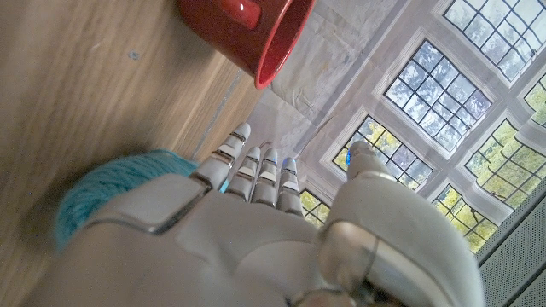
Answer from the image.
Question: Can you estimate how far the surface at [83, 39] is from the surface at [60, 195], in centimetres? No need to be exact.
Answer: Just about 11 centimetres.

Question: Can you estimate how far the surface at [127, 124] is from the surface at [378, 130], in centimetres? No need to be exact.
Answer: Just about 59 centimetres.

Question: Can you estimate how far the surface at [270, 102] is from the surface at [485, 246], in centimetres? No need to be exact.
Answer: Just about 84 centimetres.

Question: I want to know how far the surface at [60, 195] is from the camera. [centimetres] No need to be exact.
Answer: I'd estimate 15 centimetres.

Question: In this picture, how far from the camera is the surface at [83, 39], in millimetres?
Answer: It's roughly 104 millimetres from the lens.

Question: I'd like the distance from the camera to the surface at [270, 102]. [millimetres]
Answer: Around 583 millimetres.

